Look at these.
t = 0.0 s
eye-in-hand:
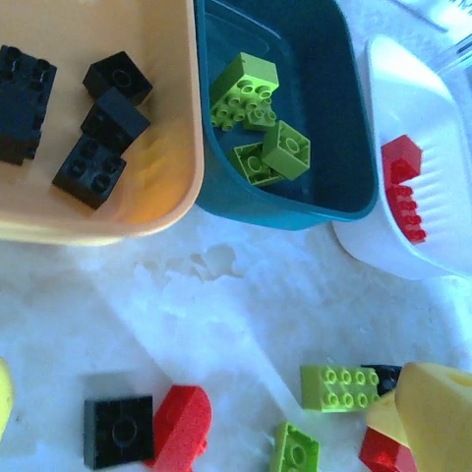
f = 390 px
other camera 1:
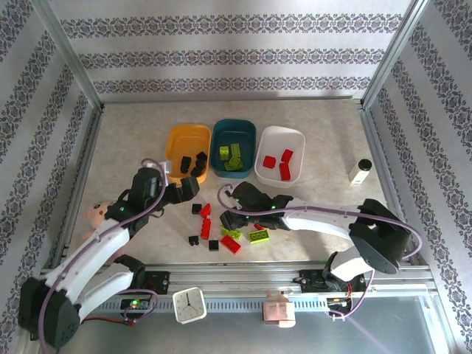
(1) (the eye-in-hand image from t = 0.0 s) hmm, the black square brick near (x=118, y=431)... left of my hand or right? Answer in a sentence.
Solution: I'd say left.
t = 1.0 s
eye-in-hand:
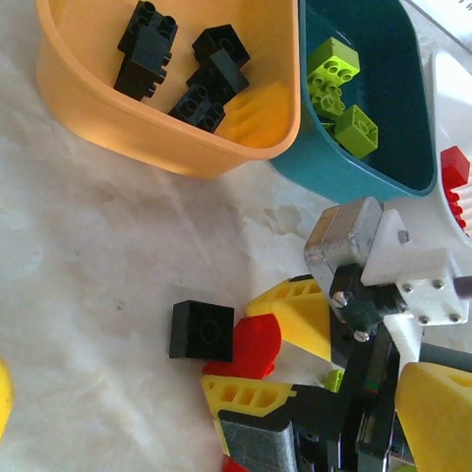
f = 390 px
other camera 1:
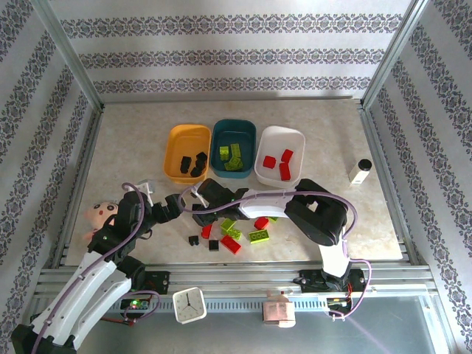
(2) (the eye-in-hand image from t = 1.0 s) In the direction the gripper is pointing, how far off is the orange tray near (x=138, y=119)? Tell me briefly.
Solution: Close to 13 cm.
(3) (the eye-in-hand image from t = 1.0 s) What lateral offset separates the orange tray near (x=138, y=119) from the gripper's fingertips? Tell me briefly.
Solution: Maybe 3 cm left.
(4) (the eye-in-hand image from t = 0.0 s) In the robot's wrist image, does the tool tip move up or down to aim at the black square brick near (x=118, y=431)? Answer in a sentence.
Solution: It has to go down to point at the black square brick near (x=118, y=431).
